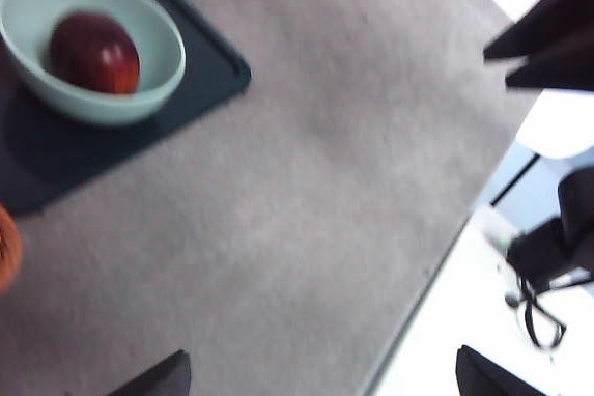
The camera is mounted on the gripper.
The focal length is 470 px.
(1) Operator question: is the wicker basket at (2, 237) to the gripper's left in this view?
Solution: Yes
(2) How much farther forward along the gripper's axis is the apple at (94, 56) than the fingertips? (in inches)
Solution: 9.8 inches
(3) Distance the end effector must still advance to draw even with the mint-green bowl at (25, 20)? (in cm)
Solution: 27.1 centimetres
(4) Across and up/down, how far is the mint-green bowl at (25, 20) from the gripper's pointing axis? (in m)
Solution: Left by 0.217 metres / up by 0.107 metres
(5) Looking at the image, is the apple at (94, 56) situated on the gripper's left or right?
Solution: Left
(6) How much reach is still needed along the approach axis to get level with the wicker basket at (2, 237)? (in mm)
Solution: 125 millimetres
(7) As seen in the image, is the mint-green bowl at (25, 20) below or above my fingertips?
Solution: Above
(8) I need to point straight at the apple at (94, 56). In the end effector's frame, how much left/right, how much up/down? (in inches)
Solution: Left by 6.3 inches / up by 3.2 inches
